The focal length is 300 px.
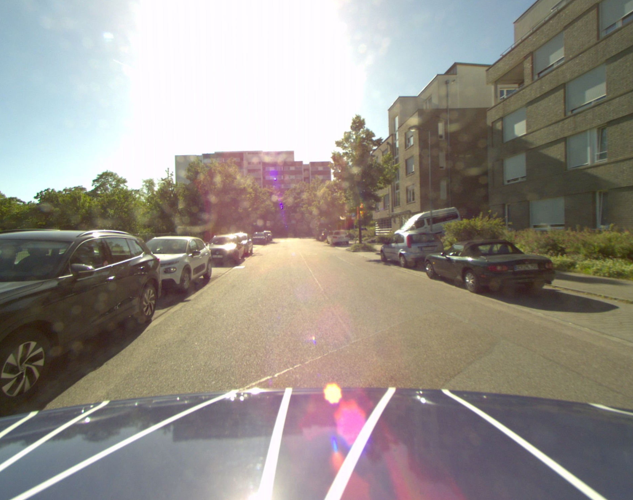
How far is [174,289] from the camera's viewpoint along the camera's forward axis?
23.9 ft

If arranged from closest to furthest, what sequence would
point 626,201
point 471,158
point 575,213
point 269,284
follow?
point 269,284 → point 626,201 → point 575,213 → point 471,158

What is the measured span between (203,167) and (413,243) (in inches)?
902

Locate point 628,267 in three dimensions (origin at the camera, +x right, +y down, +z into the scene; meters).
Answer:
(8.63, 0.46, 9.43)

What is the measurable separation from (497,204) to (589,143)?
6946 mm

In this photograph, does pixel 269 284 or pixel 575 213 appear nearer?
pixel 269 284

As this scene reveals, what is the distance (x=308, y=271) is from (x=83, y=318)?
942 centimetres

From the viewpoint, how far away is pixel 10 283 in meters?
3.92

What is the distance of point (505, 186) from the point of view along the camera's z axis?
21688 mm

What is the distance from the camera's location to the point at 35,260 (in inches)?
132

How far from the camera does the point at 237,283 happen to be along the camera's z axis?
10.1 m

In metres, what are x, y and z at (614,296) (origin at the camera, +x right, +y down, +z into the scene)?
(6.36, 0.99, 7.30)

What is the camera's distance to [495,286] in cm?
707

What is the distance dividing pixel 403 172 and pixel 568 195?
18.0 meters

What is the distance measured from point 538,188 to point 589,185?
9.92 ft

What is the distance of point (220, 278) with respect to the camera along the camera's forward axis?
448 inches

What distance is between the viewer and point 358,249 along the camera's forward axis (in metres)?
22.7

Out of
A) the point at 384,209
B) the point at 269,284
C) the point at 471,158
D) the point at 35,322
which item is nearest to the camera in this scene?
the point at 35,322

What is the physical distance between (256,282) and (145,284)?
17.6 feet

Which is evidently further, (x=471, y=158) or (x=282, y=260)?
(x=471, y=158)

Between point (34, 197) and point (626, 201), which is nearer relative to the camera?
point (626, 201)

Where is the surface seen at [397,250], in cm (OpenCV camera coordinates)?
(335, -2, 1337)

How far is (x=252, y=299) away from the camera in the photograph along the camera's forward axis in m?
7.62
